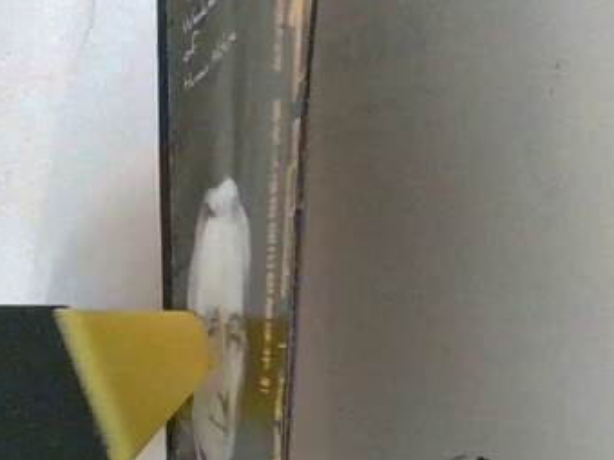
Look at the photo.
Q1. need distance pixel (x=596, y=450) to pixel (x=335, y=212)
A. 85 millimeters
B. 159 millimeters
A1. A.

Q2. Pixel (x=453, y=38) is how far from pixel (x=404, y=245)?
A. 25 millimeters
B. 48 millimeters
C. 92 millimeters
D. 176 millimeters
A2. B.

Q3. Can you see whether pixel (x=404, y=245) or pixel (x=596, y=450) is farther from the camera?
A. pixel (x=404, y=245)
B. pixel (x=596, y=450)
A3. A.

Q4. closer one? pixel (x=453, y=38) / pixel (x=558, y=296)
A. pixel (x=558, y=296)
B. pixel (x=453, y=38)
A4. A.

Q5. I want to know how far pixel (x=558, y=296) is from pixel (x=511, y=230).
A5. 17 millimeters

